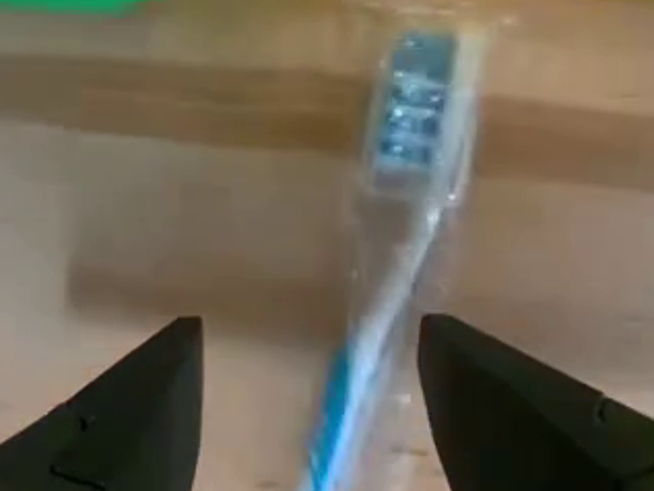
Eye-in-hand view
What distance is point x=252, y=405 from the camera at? 15.3 centimetres, roughly.
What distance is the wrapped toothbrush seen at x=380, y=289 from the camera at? 15.2 centimetres, roughly.
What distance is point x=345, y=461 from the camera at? 15.4 centimetres, roughly.
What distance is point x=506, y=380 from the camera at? 8.2 centimetres, roughly.
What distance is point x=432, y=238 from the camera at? 15.2 centimetres, roughly.
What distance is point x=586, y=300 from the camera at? 15.6 centimetres, roughly.
